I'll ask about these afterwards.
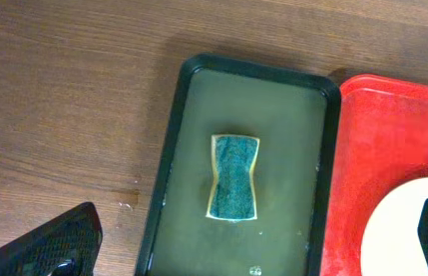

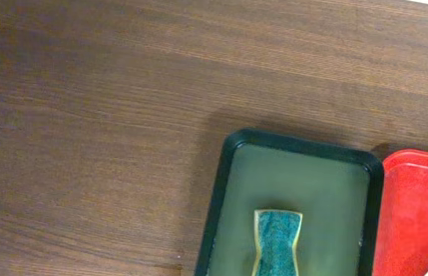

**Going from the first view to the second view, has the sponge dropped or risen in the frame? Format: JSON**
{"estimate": "dropped"}

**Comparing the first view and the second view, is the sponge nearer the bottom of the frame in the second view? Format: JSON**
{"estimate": "yes"}

